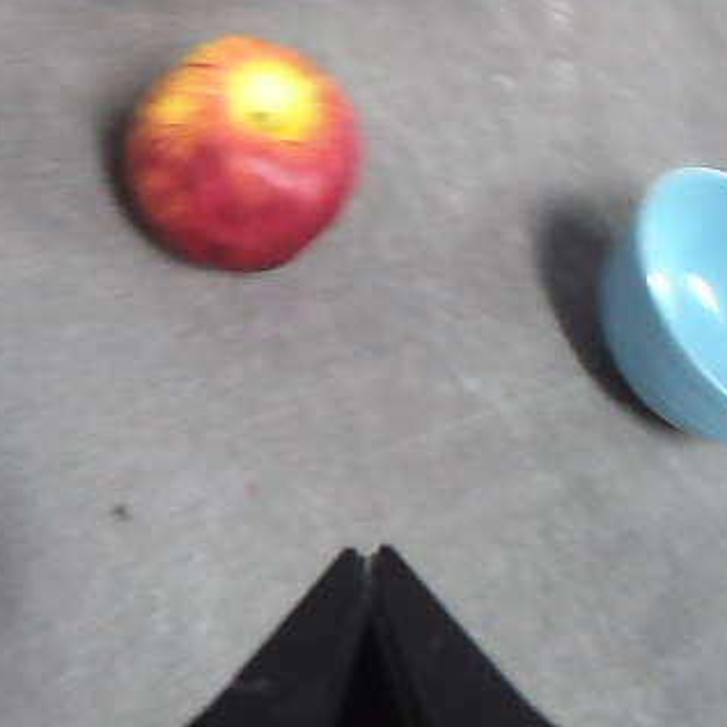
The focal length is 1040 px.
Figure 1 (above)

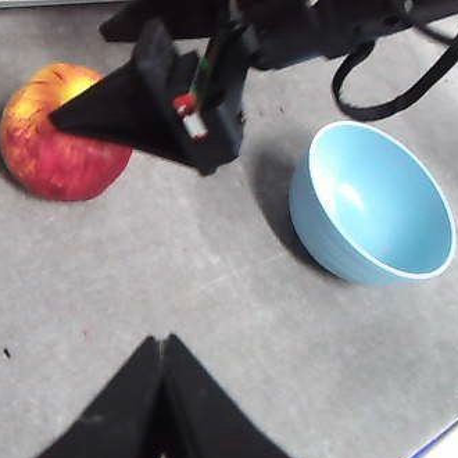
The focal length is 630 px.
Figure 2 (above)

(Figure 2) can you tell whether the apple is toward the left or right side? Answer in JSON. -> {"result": "left"}
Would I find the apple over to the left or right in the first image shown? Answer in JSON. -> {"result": "left"}
